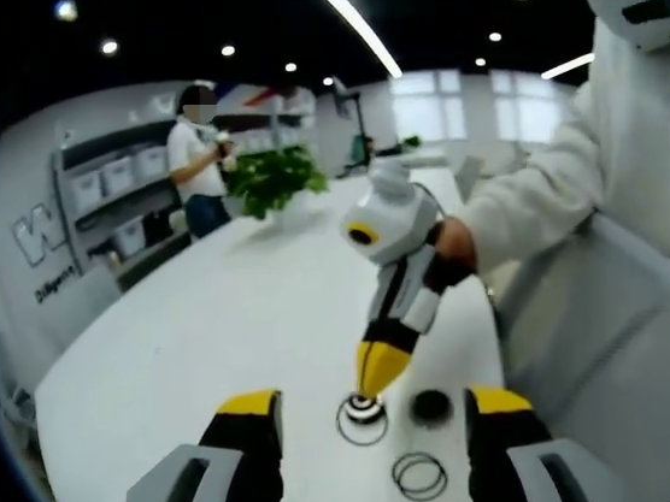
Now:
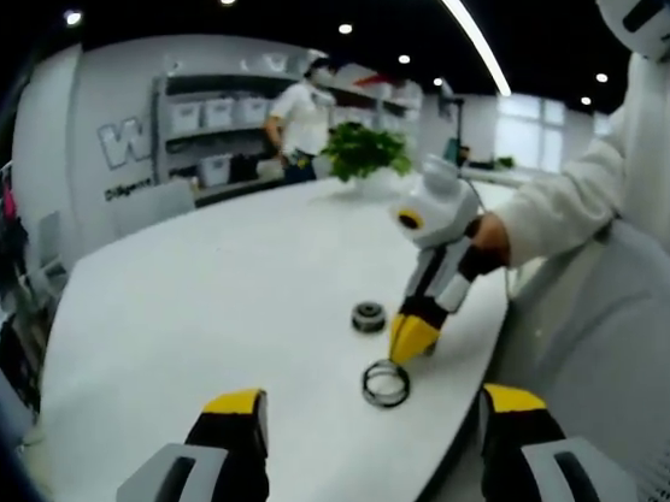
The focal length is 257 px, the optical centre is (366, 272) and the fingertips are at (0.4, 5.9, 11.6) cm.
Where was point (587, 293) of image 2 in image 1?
[580, 300]
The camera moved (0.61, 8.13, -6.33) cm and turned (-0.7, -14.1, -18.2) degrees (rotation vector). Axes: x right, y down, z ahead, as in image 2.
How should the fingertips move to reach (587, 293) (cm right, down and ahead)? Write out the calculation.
In image 1: (580, 300)
Lens distortion: too large to triangulate
Depth ~ 19.8 cm
Right of the camera ~ 23.6 cm
Down from the camera ~ 2.2 cm
Offset = (right, down, depth) - fingertips = (23.6, 2.2, 19.8) - (0.4, 5.9, 11.6) = (23.2, -3.7, 8.2) cm
If I closed now, would that point be between the fingertips? no
